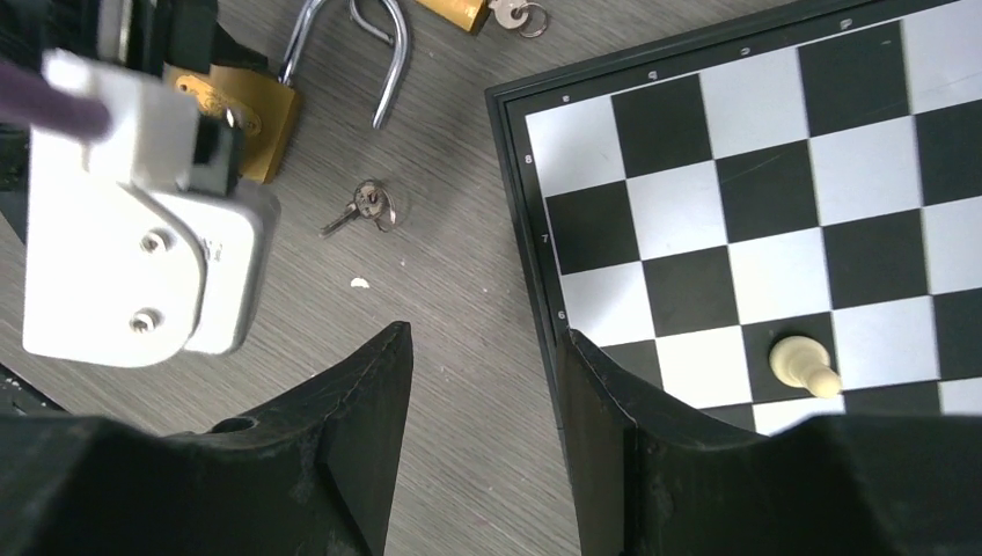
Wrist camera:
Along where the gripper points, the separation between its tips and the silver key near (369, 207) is 109 millimeters.
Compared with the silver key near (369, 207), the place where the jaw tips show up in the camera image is lower.
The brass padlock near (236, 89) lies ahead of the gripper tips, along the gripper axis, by 142 millimeters.
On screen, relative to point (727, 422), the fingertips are higher.
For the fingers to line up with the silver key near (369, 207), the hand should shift 61 millimeters left.
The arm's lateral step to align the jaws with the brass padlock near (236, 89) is 122 millimeters left.
